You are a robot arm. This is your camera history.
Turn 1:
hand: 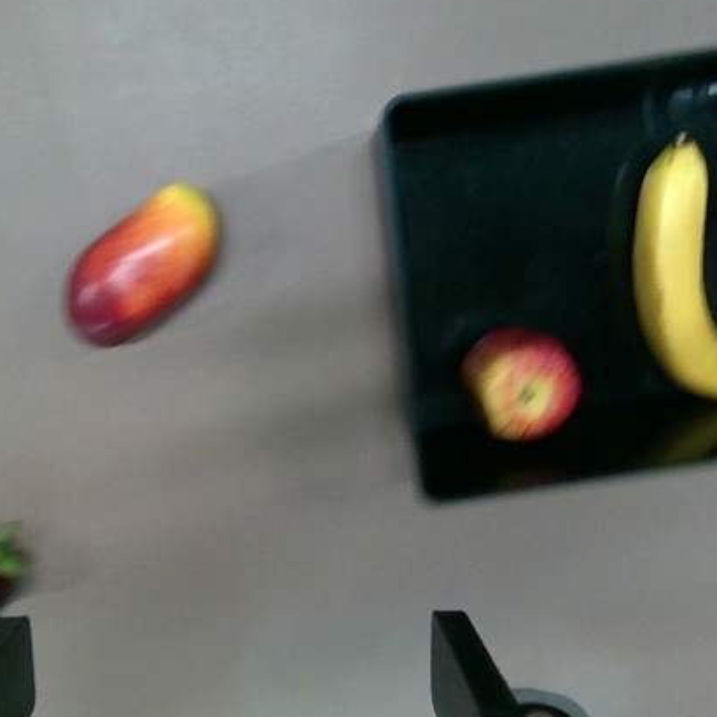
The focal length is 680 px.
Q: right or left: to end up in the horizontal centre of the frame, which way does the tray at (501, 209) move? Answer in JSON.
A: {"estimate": "left"}
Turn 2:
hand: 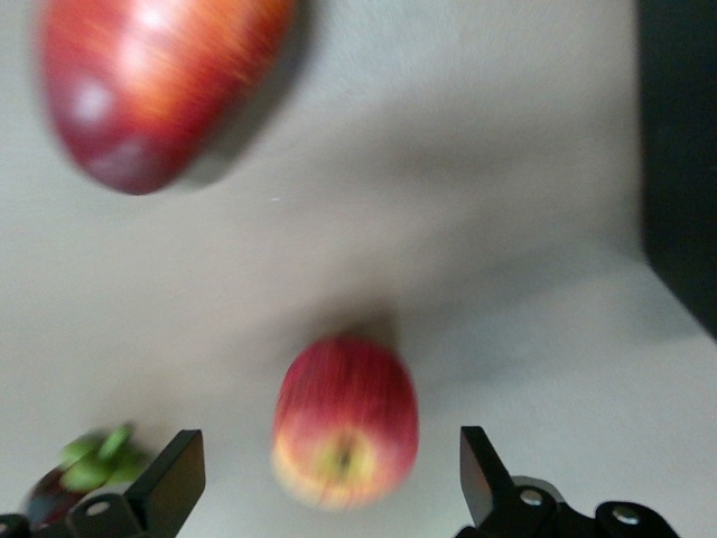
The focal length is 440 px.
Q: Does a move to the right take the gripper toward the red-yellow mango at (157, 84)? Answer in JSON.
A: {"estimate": false}
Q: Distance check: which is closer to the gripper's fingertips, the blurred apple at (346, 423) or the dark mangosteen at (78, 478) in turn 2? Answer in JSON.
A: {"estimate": "blurred apple"}
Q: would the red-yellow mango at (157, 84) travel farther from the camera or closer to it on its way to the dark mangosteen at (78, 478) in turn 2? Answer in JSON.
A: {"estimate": "farther"}
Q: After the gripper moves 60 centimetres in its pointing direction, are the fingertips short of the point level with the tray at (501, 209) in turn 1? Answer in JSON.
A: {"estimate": false}
